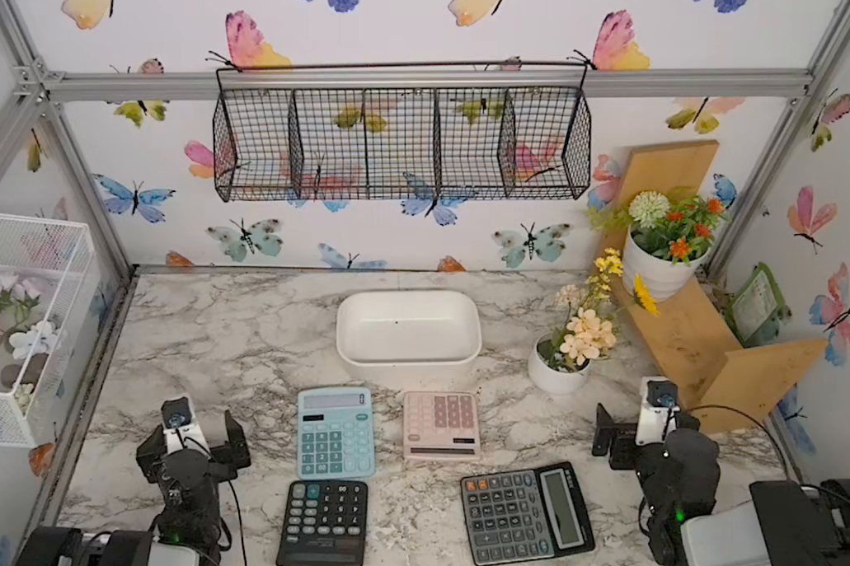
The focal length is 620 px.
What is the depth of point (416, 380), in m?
1.070
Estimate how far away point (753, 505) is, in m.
0.541
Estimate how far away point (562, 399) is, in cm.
104.0
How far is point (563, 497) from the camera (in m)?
0.902
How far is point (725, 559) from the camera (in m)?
0.631
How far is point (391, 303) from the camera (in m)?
1.097
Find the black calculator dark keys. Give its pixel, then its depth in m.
(321, 524), 0.881 m
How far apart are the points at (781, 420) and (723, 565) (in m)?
0.552
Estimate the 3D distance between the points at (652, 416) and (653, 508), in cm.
11.9
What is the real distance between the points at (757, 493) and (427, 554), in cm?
46.9
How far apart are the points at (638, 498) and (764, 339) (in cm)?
43.1
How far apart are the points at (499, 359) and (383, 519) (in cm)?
35.8
